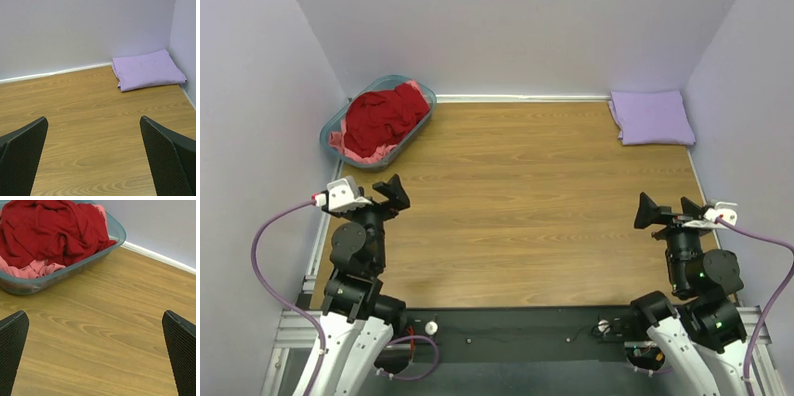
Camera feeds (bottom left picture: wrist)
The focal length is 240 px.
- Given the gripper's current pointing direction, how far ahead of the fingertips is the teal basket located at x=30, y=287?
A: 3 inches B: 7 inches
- B
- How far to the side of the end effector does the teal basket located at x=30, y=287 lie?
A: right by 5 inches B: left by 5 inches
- B
